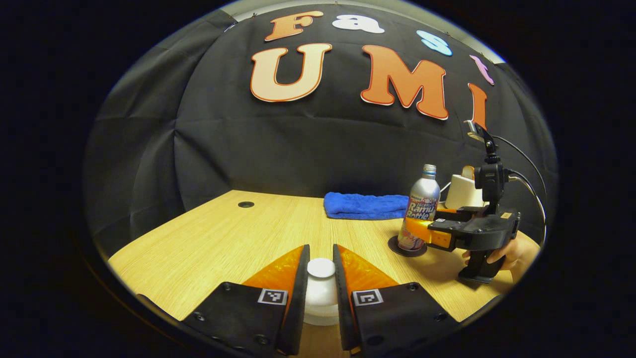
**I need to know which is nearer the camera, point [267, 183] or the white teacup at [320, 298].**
the white teacup at [320, 298]

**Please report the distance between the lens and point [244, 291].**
0.064 m

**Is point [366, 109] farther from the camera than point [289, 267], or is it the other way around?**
point [366, 109]

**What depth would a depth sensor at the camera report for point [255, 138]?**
0.545 m

